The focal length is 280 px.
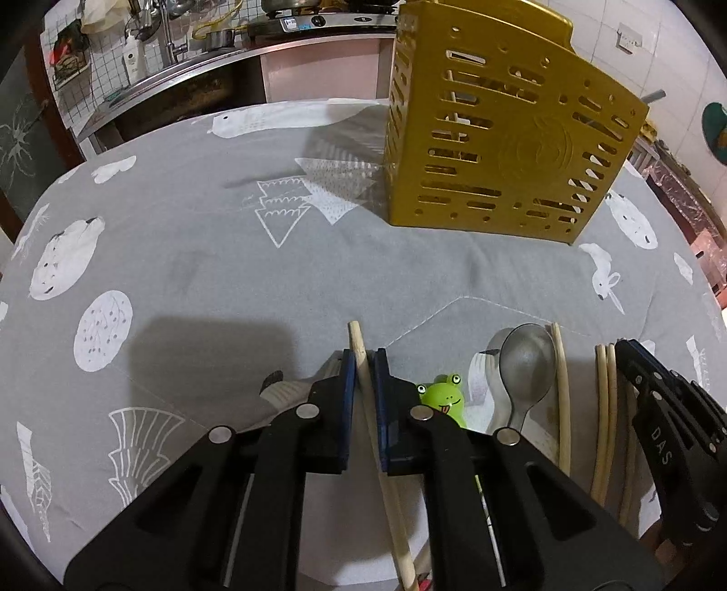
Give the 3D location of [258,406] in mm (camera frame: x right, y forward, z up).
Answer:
(-46, 110, -51)

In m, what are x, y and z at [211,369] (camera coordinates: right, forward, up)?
(-0.072, 0.116, -0.038)

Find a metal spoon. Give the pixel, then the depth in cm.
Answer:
(527, 364), 11.9 cm

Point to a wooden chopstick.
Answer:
(361, 364)

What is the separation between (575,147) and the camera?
108mm

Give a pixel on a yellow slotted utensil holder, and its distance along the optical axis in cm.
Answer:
[505, 137], 11.2 cm

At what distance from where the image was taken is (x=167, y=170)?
194mm

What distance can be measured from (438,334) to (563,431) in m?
0.09

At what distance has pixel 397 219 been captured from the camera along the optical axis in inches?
6.42

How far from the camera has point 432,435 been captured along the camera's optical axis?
6.2 cm

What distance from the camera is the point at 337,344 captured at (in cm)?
12.7

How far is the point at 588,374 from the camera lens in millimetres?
119

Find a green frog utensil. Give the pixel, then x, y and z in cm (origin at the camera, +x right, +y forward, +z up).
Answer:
(443, 396), at (3.3, 10.8, -4.4)

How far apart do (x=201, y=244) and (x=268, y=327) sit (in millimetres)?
75

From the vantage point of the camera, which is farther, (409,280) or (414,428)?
(409,280)

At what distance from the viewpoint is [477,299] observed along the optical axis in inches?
5.60

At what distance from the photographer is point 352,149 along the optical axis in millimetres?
208

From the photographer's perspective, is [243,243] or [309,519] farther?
[243,243]

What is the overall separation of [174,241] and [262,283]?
78 mm

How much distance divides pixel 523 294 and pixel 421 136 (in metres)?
0.10
